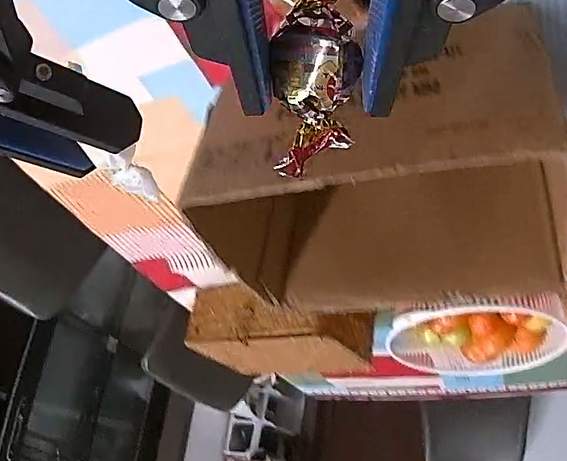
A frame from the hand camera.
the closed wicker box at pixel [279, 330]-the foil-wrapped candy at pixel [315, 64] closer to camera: the foil-wrapped candy
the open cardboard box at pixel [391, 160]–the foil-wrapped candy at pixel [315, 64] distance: 140 mm
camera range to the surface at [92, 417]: 1648 mm
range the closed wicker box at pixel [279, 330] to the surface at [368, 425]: 2026 mm
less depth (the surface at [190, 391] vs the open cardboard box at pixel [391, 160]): the open cardboard box at pixel [391, 160]
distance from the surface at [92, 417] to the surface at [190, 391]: 929 mm
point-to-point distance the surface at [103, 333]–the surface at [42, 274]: 1146 mm
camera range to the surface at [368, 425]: 2403 mm
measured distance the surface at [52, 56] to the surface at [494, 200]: 401 mm
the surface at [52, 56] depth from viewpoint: 396 mm
